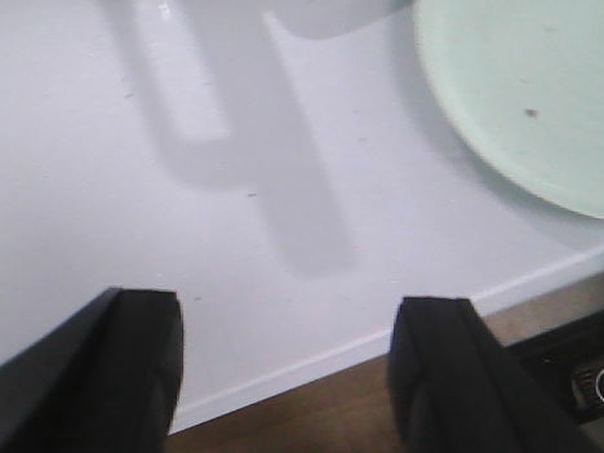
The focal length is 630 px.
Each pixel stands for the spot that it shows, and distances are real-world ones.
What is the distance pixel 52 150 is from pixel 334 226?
0.159 meters

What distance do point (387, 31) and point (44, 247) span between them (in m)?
0.211

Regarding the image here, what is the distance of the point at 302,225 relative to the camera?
31.3 centimetres

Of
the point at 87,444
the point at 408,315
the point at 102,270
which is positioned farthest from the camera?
the point at 102,270

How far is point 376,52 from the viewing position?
0.317 metres

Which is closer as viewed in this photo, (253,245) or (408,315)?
(408,315)

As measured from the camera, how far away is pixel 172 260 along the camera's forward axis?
322 millimetres

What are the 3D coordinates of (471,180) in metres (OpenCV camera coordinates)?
(0.081, -0.022, 0.302)

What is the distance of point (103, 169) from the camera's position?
13.13 inches

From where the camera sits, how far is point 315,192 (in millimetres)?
314

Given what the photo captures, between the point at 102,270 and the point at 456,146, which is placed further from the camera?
the point at 102,270

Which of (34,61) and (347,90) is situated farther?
(34,61)

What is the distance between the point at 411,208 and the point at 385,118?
4.7cm

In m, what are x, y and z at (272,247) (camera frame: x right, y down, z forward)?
(-0.014, 0.010, 0.315)

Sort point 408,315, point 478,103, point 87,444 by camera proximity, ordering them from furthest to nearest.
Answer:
point 478,103 → point 408,315 → point 87,444

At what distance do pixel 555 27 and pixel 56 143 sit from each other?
261 millimetres

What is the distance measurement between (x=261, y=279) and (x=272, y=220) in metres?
0.030

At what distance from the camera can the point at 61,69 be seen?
34.4cm

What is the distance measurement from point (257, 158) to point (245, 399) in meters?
0.119

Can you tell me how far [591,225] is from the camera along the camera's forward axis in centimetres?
29.2

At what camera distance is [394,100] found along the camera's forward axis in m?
0.313

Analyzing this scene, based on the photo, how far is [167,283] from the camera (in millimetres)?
321

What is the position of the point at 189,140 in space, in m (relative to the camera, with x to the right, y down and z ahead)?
(-0.059, -0.045, 0.328)
